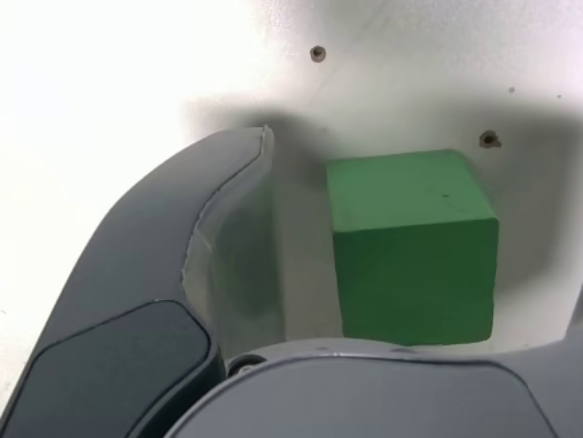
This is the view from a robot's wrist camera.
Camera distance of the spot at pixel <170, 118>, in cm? 15.5 cm
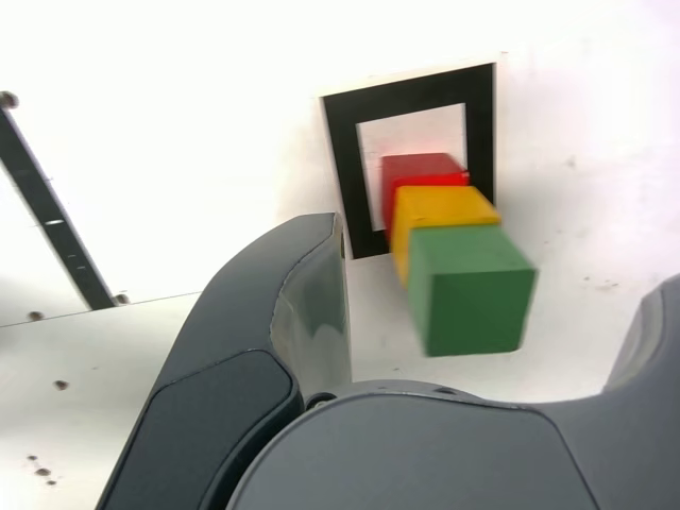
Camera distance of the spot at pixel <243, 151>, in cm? 24.3 cm
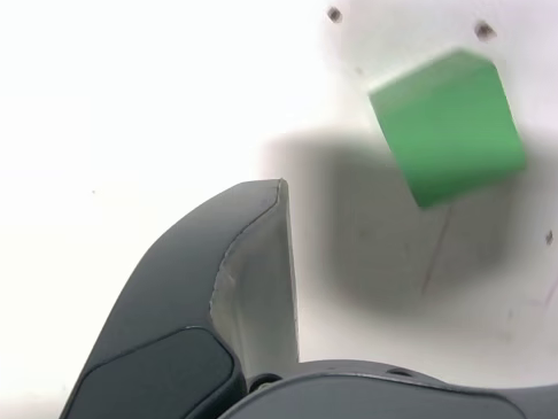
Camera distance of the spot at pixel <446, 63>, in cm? 17.1 cm
